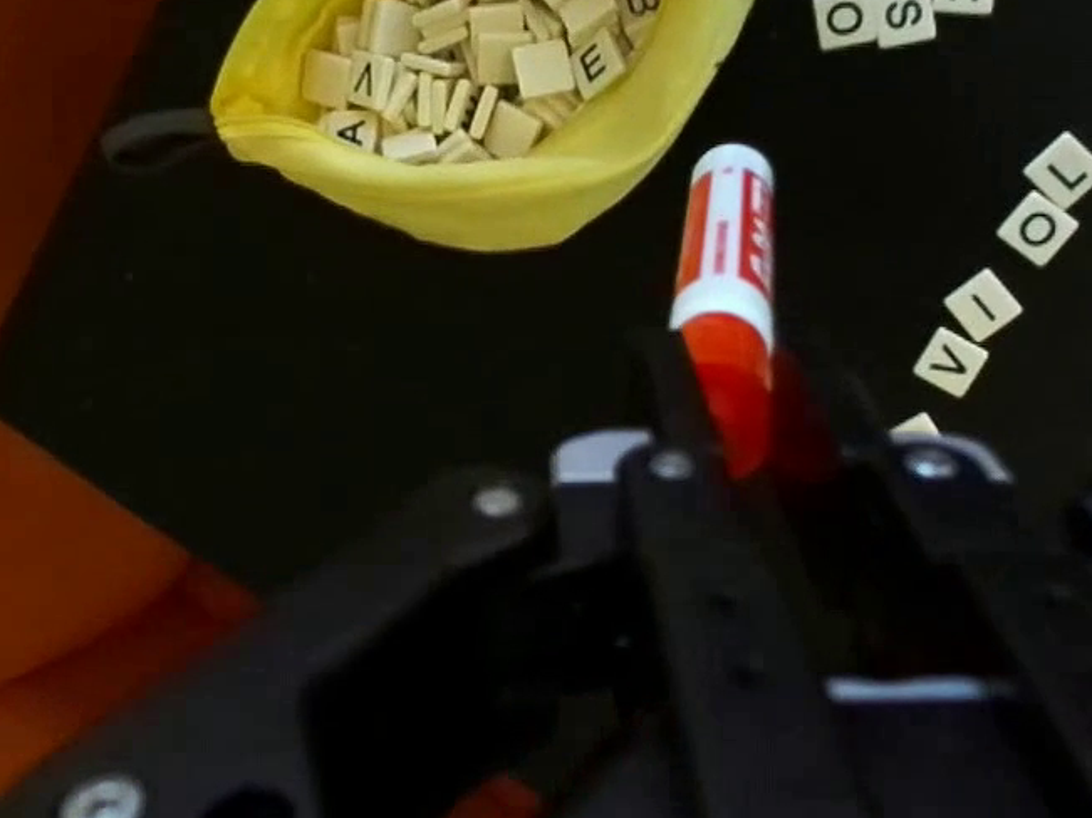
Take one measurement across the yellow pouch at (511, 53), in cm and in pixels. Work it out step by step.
Physical size: about 16.3 cm
Opposite edges: (232, 44), (722, 60)
Size in the image = sqrt((722 - 232)^2 + (60 - 44)^2) = 490 px
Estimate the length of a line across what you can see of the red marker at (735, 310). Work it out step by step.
Physical size: about 1.4 cm
Opposite edges: (671, 312), (772, 310)
Size in the image = sqrt((772 - 671)^2 + (312 - 310)^2) = 101 px
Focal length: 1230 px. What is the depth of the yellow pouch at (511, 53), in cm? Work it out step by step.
Depth = focal length * physical size / size in the image = 1230 * 16.3 / 490 = 40.9 cm
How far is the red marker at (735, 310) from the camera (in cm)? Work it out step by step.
Depth = focal length * physical size / size in the image = 1230 * 1.4 / 101 = 17.0 cm
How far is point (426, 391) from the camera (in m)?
0.479
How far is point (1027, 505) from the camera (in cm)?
43.3
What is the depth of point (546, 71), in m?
0.421
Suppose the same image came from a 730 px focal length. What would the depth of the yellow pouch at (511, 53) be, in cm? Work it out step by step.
Depth = focal length * physical size / size in the image = 730 * 16.3 / 490 = 24.3 cm
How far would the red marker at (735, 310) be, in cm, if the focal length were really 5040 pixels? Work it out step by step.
Depth = focal length * physical size / size in the image = 5040 * 1.4 / 101 = 69.9 cm
